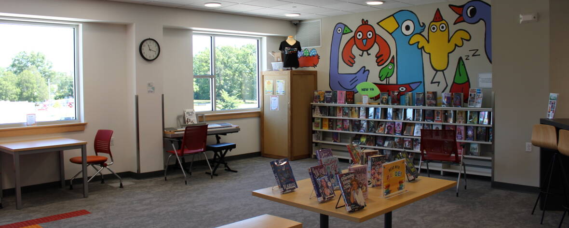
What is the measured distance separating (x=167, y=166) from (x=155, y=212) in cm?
168

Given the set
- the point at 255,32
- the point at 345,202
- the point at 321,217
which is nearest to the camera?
the point at 345,202

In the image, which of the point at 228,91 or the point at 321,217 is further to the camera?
the point at 228,91

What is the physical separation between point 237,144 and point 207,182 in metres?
2.05

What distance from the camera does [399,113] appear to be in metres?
7.72

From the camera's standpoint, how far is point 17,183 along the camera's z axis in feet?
18.0

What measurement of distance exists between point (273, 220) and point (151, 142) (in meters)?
4.57

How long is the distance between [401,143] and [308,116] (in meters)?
2.04

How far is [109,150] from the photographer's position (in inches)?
259

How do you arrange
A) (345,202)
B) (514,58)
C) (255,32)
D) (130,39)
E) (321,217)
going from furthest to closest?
(255,32), (130,39), (514,58), (321,217), (345,202)

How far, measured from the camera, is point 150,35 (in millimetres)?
7223

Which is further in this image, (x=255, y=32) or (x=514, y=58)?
(x=255, y=32)

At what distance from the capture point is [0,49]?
20.3ft

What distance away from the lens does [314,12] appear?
8.25m

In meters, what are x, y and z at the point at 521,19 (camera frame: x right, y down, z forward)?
(3.12, -1.25, 5.93)

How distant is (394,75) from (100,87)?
4.94 m

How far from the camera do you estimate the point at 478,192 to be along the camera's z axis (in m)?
6.10

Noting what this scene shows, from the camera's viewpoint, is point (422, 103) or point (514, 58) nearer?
point (514, 58)

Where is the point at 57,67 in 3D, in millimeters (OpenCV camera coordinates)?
(-3391, -696, 6719)

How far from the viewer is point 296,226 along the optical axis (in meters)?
3.15

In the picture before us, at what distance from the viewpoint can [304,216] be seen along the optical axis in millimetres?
5168

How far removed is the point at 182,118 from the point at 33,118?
7.87ft

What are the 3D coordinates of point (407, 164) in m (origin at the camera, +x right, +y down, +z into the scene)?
(1.01, 0.41, 3.67)
